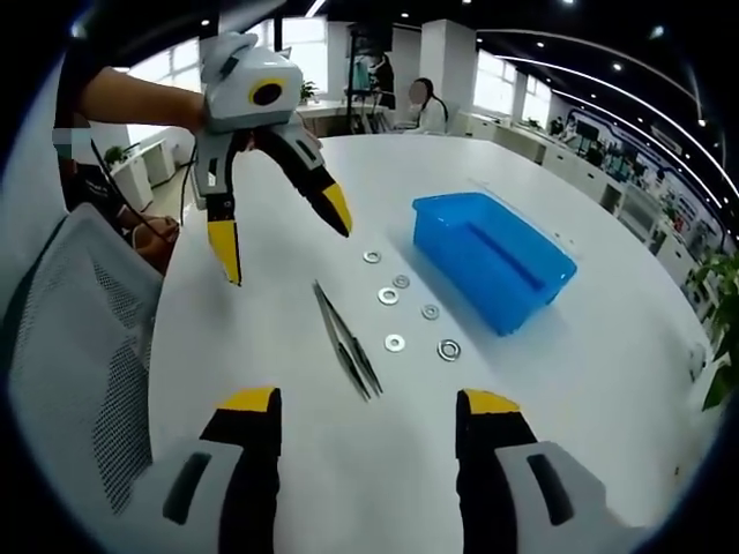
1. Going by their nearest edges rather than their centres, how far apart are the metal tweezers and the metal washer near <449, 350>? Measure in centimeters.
5.1
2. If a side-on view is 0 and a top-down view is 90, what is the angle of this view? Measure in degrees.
44
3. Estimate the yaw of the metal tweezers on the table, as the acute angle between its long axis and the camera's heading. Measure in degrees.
31
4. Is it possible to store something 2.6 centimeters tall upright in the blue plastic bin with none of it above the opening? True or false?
True
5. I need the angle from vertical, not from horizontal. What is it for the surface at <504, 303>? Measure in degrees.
1
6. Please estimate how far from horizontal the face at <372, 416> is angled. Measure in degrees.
0
